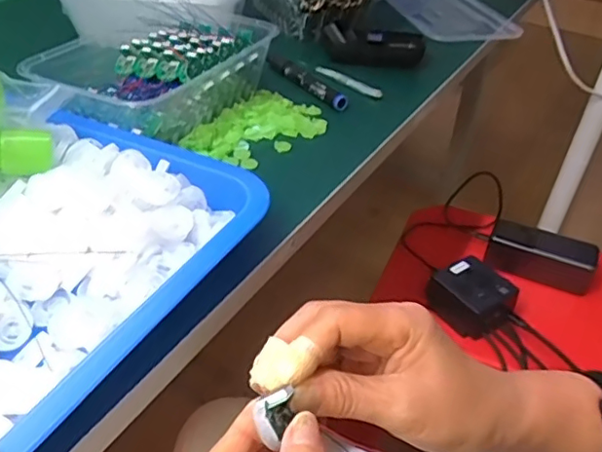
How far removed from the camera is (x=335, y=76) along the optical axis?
1.967 ft

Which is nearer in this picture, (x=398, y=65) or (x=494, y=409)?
(x=494, y=409)

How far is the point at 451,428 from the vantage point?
0.28 metres

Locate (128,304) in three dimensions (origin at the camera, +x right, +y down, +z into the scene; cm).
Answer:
(-9.6, 4.3, 32.0)

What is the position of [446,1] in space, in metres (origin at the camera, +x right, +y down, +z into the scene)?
(0.204, -0.314, 0.808)

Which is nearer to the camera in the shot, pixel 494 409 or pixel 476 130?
pixel 494 409

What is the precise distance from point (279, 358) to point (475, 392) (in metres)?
0.10

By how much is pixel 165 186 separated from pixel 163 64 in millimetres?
179

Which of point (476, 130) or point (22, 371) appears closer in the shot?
point (22, 371)

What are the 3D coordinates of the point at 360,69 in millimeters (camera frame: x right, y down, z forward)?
(64, -167, 617)

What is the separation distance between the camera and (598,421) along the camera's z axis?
1.017ft

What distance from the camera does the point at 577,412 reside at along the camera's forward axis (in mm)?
311

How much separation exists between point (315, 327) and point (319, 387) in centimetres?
2.9

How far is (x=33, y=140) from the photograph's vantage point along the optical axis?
1.209 ft

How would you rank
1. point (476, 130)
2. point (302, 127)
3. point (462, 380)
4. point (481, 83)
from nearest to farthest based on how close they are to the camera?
point (462, 380) → point (302, 127) → point (481, 83) → point (476, 130)

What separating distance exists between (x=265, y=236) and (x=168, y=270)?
0.290 feet

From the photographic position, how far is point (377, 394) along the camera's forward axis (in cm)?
28.2

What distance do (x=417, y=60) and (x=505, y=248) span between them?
0.27 metres

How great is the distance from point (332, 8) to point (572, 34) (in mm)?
1975

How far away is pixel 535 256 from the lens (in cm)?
72.3

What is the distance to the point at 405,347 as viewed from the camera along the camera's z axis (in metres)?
0.29

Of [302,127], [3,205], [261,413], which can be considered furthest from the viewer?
[302,127]

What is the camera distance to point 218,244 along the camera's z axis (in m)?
0.35
